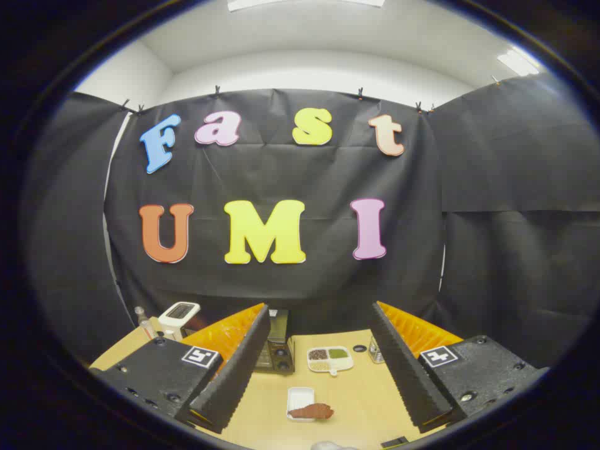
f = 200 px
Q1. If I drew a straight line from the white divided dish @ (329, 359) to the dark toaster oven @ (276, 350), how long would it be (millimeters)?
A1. 236 millimetres

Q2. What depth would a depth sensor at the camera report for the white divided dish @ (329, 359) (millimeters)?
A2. 539 millimetres

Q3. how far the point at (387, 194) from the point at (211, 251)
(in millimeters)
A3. 831 millimetres

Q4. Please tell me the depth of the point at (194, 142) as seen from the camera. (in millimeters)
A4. 806 millimetres

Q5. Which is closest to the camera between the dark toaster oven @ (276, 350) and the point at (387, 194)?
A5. the dark toaster oven @ (276, 350)

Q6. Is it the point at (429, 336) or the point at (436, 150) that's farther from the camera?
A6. the point at (436, 150)

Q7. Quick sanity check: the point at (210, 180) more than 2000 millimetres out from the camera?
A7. no

